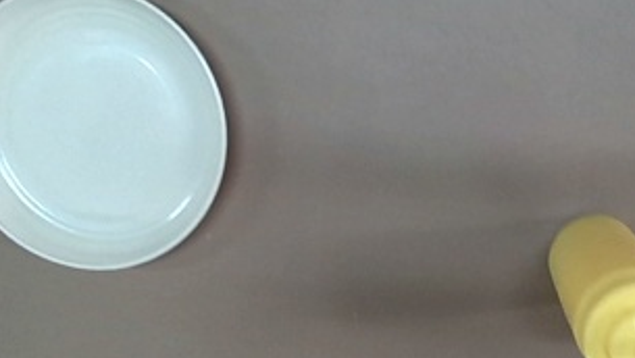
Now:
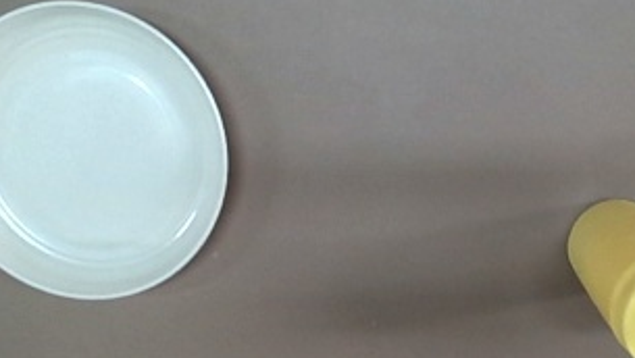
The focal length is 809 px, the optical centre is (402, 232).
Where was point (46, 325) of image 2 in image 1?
[43, 290]
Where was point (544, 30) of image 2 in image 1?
[542, 44]
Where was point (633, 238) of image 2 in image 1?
[606, 254]
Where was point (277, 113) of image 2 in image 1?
[279, 104]
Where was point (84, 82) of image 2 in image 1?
[95, 59]
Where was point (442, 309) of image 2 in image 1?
[423, 305]
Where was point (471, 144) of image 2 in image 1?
[463, 149]
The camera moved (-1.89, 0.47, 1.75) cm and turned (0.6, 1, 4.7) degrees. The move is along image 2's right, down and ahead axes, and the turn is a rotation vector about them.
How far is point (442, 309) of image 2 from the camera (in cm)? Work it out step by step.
In image 1: (423, 305)
Lens distortion: small
Without the rotation = (423, 305) rotated by (-0.6, -1, -4.7) degrees = (415, 312)
Shift in x = 415 - 442 = -27 px
Pixels from centre = 415 - 402 = 13 px
Depth = (focal length * move right - pixels from centre * move ahead) / shift = (809 * (-1.89) - 13 * 1.75) / (-27) = (-1529.01 - 22.75) / (-27) = -1551.76 / (-27) = 57.5 cm
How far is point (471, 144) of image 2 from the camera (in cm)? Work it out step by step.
In image 1: (463, 149)
Lens distortion: small
Without the rotation = (463, 149) rotated by (-0.6, -1, -4.7) degrees = (442, 153)
Shift in x = 442 - 471 = -29 px
Pixels from centre = 442 - 402 = 40 px
Depth = (focal length * move right - pixels from centre * move ahead) / shift = (809 * (-1.89) - 40 * 1.75) / (-29) = (-1529.01 - 70) / (-29) = -1599.01 / (-29) = 55.1 cm
